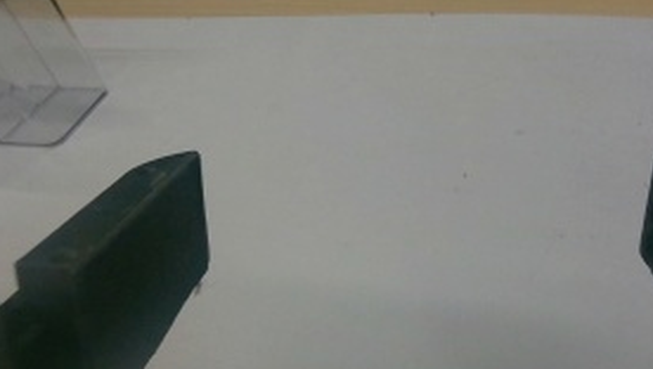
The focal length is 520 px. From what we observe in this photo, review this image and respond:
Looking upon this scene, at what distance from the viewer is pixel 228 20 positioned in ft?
1.315

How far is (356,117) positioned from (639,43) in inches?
7.04

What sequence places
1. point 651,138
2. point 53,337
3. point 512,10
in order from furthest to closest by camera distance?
point 512,10
point 651,138
point 53,337

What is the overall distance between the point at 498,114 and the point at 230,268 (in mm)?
159

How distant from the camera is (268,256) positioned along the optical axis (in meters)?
0.240

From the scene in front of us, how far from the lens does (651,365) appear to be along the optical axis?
17.5cm

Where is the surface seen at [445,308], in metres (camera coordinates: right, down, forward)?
(0.048, 0.049, 0.205)

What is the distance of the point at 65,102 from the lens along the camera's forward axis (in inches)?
13.69

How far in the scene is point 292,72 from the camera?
1.099ft

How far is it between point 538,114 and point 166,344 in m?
0.210

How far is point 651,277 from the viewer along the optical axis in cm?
19.5

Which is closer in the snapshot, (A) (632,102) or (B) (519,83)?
(A) (632,102)

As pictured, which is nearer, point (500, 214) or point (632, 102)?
point (500, 214)

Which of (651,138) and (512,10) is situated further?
(512,10)

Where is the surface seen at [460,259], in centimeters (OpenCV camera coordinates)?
(5.8, 3.2, 21.9)

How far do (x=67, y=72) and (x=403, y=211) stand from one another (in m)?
0.232

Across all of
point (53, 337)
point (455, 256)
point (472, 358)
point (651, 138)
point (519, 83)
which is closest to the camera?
point (53, 337)

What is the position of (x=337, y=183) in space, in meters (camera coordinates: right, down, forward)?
(0.006, -0.001, 0.261)

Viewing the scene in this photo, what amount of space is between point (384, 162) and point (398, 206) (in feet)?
0.102

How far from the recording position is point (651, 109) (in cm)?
25.3

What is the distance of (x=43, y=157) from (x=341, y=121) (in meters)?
0.181

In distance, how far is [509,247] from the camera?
218mm

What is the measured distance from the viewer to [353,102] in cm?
30.2
